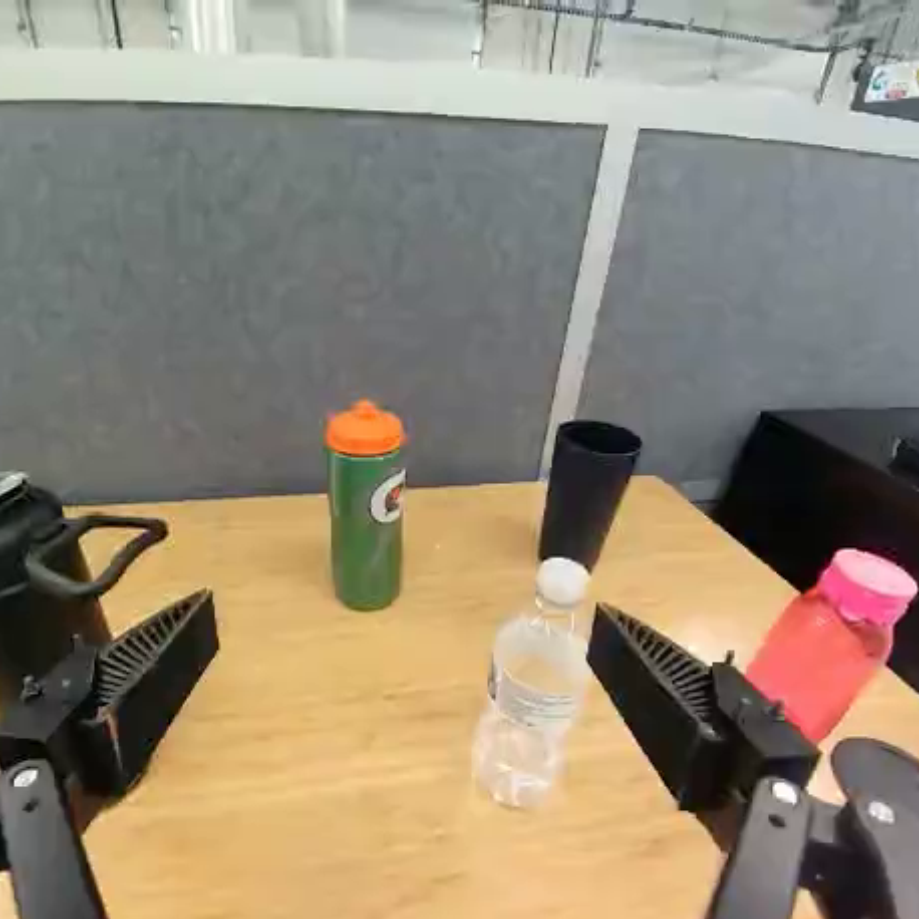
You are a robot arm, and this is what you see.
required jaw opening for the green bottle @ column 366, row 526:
7.1 centimeters
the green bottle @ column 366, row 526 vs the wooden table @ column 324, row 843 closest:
the wooden table
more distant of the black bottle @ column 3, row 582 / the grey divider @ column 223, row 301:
the grey divider
